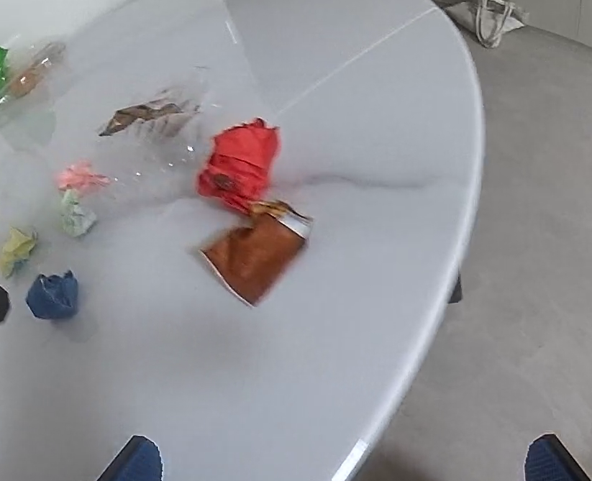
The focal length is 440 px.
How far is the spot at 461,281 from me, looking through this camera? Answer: 1.046m
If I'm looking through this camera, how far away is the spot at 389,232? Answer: 0.277m
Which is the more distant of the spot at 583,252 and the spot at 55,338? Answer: The spot at 583,252
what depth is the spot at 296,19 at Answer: 0.514m
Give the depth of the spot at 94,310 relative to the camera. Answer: 0.319m
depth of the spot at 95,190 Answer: 0.418m
